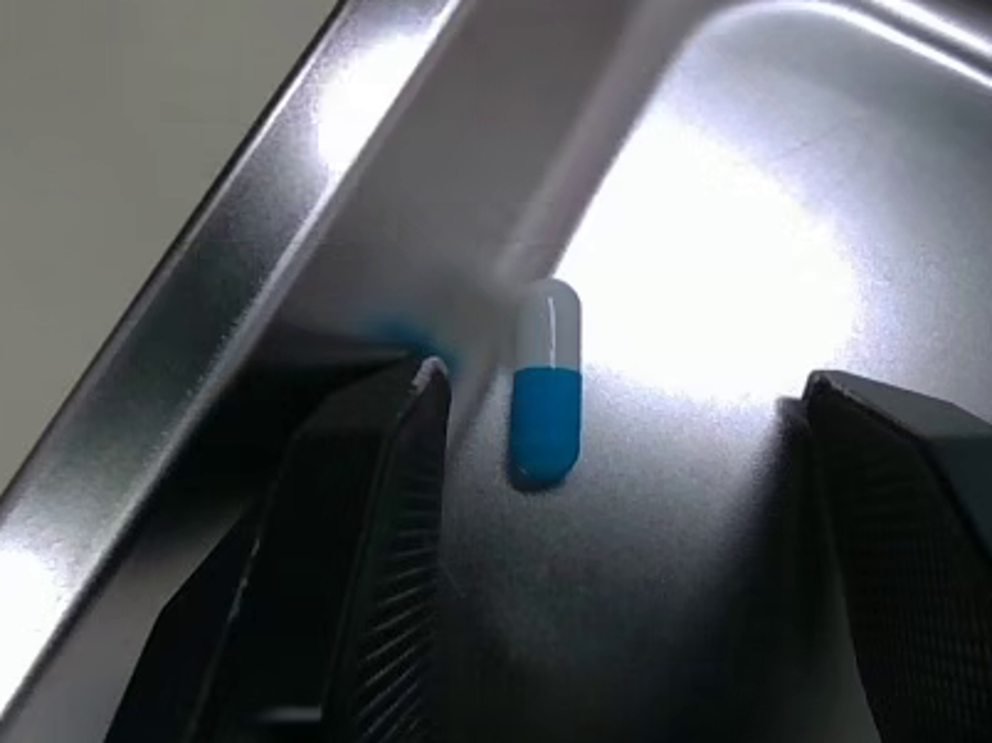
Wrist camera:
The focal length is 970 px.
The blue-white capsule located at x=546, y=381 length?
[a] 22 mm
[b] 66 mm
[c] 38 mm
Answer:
a
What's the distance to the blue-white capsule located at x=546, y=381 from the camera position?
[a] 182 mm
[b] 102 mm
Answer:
b
